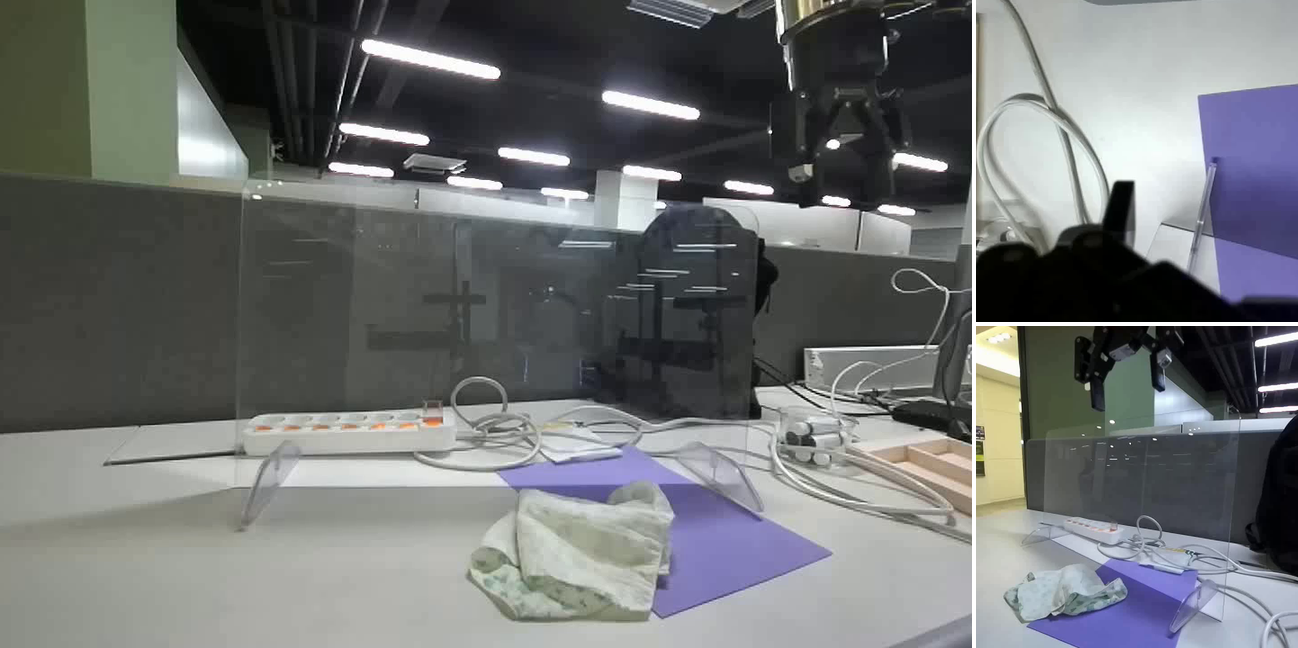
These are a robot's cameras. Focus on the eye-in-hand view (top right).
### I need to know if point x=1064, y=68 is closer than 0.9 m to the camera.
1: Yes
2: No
1: Yes

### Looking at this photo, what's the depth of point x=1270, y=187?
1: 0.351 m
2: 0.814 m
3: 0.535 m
3: 0.535 m

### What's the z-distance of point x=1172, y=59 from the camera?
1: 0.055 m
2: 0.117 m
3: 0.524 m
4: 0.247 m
3: 0.524 m

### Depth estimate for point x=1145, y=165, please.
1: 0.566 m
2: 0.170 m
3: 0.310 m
1: 0.566 m

